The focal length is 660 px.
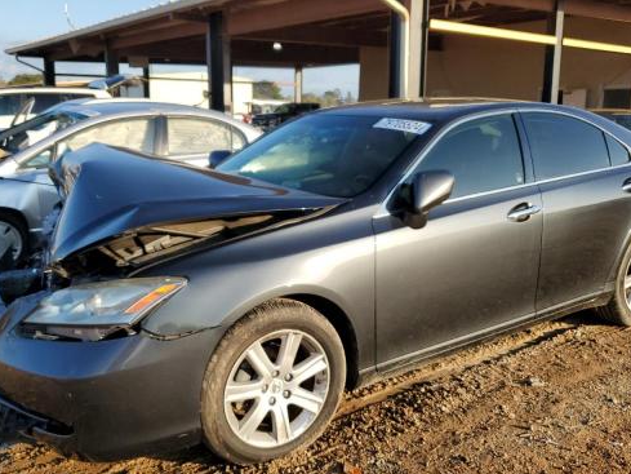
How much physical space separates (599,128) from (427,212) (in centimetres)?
195

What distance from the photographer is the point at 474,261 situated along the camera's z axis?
3486 millimetres

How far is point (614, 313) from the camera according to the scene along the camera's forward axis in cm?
454

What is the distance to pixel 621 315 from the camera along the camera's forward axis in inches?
179

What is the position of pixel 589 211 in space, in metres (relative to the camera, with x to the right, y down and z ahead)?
(1.71, -0.16, 4.08)

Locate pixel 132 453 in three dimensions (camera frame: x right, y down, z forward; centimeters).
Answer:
(-73, 87, 262)

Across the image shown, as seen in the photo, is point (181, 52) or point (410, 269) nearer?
point (410, 269)

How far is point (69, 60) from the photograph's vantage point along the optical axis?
2831 cm

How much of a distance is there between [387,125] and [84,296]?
6.40 feet

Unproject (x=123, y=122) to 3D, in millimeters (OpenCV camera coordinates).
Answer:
(-1903, -1137, 6547)

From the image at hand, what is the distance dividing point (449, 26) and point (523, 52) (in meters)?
9.36

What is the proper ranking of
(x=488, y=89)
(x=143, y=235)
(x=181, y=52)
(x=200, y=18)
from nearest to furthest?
1. (x=143, y=235)
2. (x=200, y=18)
3. (x=488, y=89)
4. (x=181, y=52)

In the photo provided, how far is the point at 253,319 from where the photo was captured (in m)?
2.76

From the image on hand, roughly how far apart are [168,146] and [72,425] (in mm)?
4548

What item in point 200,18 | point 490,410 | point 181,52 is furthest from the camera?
point 181,52

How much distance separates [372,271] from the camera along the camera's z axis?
310 cm

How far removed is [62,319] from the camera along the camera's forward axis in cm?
260

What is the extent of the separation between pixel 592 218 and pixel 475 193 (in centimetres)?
99

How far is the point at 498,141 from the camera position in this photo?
12.7ft

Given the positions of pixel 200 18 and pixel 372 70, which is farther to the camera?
pixel 372 70

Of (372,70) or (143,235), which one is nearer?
(143,235)

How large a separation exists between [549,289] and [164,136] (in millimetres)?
4279

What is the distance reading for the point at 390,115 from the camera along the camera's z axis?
3876 mm
